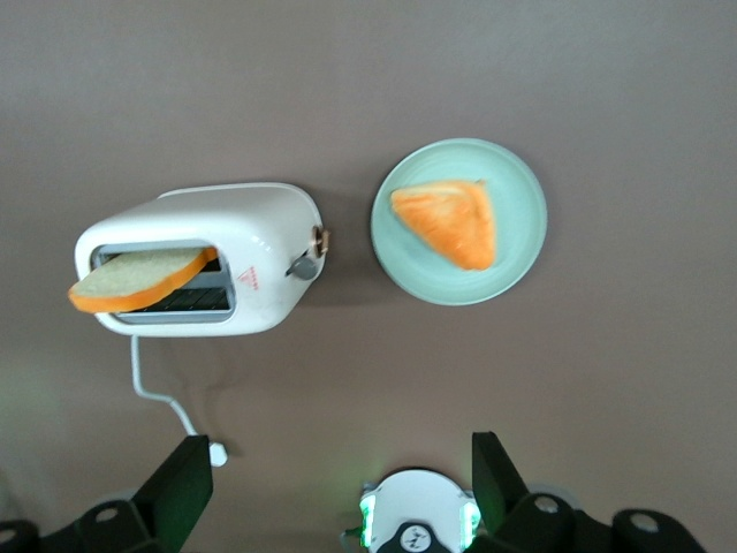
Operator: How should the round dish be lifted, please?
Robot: By its rim, kept level.
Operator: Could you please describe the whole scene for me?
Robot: A white toaster with a slice of bread sticking out of it lies on a plain greyish-brown surface, next to a pale teal plate holding a triangular piece of toast-like bread. Two dark gripper fingers and a white device with glowing green lights are visible along the bottom edge.
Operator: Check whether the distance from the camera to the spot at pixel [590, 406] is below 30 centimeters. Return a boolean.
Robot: False
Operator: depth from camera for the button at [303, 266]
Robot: 43.1 centimeters.
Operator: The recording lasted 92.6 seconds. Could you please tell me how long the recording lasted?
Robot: The recording lasted 92.6 seconds.
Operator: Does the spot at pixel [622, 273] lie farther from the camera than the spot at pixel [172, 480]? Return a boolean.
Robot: True
